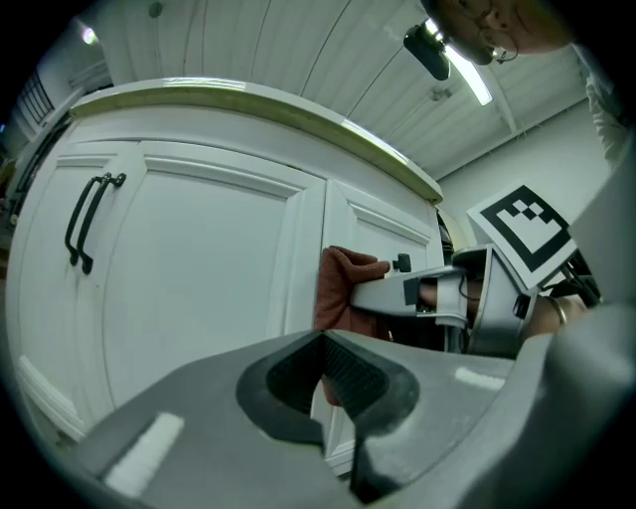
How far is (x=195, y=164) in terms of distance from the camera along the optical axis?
135mm

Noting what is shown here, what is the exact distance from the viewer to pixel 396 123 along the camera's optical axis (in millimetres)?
1669

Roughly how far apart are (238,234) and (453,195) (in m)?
3.28

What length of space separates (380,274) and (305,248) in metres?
0.09

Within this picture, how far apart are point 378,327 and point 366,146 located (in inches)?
11.60

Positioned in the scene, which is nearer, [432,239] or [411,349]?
[411,349]

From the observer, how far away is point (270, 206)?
17.0 cm

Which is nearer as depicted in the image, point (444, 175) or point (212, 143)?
point (212, 143)

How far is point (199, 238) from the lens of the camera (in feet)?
0.43

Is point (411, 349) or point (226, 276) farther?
point (226, 276)

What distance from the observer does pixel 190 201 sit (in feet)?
0.43

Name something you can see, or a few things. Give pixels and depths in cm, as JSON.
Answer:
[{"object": "cloth", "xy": [343, 288], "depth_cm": 14.6}]

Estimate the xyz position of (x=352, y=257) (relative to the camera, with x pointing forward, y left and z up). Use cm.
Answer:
(15.0, -3.4, -0.3)

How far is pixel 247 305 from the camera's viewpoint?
0.14 m

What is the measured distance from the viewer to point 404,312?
10.0cm

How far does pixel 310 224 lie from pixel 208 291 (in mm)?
135

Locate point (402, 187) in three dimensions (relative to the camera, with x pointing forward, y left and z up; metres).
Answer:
(0.304, -0.194, 0.157)

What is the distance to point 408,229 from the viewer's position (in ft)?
0.85
